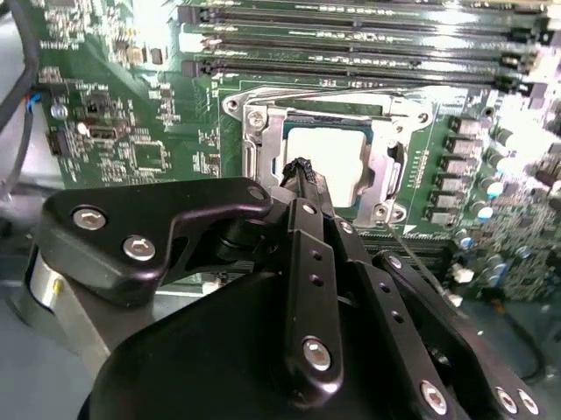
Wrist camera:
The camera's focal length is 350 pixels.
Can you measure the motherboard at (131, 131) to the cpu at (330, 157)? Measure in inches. 4
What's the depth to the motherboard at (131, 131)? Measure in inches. 7
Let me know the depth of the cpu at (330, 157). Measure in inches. 7
